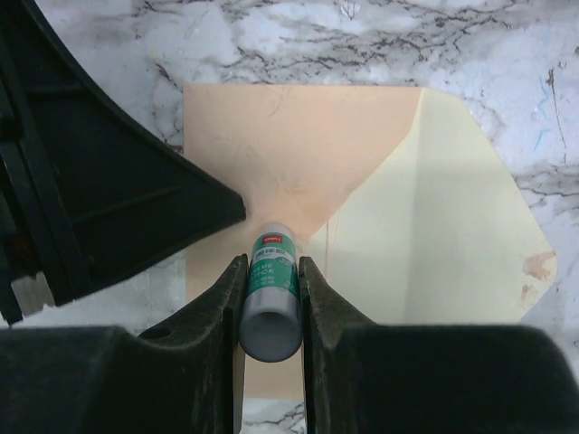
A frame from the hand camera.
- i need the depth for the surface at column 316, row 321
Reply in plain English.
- I'd say 83 millimeters.
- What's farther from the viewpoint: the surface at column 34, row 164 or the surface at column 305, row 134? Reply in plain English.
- The surface at column 305, row 134 is deeper.
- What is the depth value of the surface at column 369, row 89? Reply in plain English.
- Approximately 165 millimeters.
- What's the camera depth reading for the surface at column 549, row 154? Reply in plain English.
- 167 millimeters, roughly.
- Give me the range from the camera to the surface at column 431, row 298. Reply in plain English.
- It's 179 millimeters away.
